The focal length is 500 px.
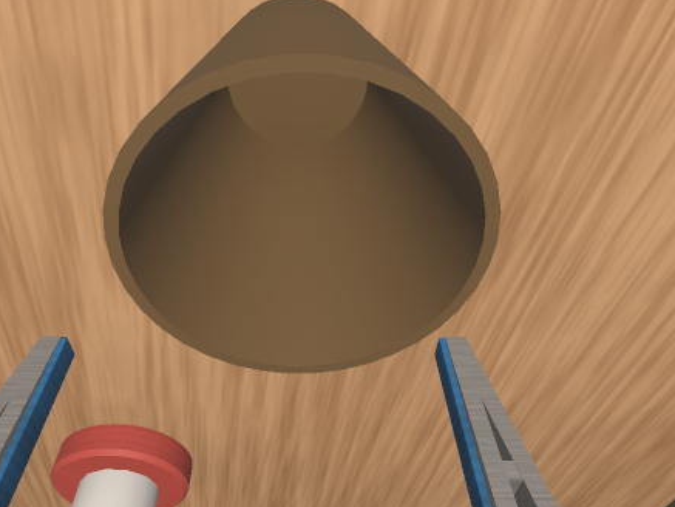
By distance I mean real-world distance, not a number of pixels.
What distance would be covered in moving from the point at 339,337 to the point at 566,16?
140 millimetres

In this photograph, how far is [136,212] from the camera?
0.107 metres

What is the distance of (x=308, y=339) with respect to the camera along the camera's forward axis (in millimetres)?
135

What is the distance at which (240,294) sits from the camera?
0.453 feet

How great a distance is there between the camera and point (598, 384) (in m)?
0.319

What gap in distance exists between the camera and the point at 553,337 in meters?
0.289

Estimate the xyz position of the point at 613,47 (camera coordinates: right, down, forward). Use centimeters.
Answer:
(10.0, -7.5, 18.8)

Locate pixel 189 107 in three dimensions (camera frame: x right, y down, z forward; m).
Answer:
(-0.039, -0.039, 0.130)

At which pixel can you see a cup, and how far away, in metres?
(301, 198), 0.175 metres

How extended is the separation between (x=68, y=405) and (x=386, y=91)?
0.890 feet

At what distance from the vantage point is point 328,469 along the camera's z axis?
1.198ft

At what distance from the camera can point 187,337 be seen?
119mm

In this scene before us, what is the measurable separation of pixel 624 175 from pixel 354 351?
0.163 m

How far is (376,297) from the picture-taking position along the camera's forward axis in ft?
0.453

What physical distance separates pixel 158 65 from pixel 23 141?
0.066 metres
